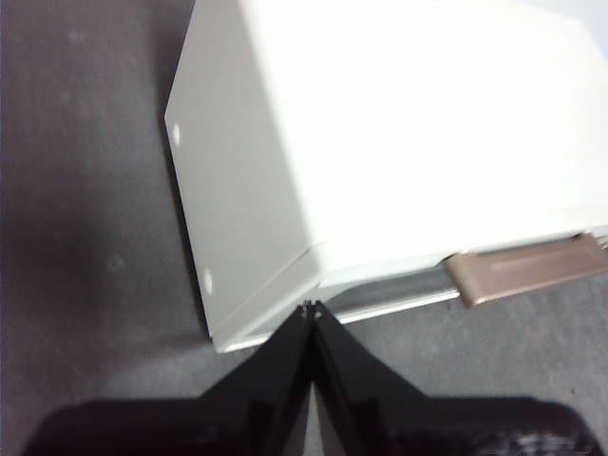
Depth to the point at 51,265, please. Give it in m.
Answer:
0.316
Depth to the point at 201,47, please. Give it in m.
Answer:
0.261
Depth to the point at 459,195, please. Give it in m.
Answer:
0.219
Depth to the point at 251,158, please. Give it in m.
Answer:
0.214
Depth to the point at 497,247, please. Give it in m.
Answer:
0.226
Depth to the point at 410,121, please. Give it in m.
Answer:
0.228
